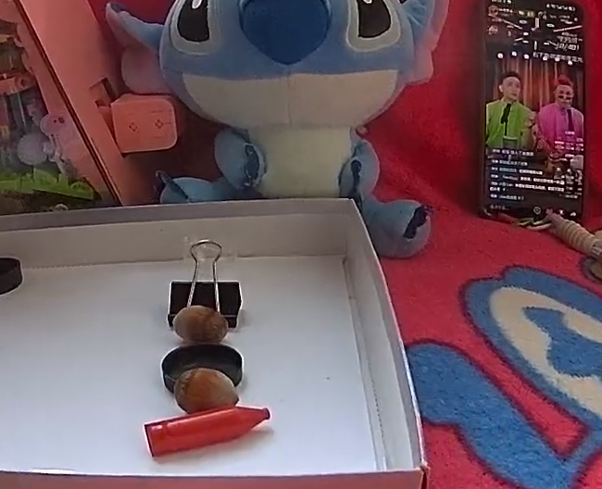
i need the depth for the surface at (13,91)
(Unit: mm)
Looks like 394 millimetres.

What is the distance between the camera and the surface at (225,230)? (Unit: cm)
Looks like 38.6 centimetres.

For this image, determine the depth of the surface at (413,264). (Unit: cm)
38.5 centimetres, roughly.

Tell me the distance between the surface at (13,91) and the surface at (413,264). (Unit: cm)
Close to 26.1 centimetres.

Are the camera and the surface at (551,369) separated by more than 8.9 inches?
yes

